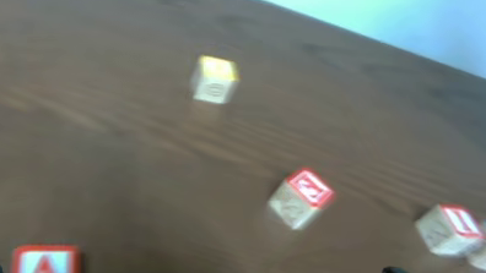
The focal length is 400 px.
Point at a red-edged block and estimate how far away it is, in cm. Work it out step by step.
Location: (449, 230)
Endpoints: (433, 207), (464, 254)
Size in pixels = √((464 − 433)² + (254 − 207)²) = 56 px
True size ≈ 4.4 cm
Distance from the camera = focal length × true size / size in pixels = 400 × 4.4 / 56 = 31.4 cm
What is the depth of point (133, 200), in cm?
28.1
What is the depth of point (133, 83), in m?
0.368
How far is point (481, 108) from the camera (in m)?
0.560
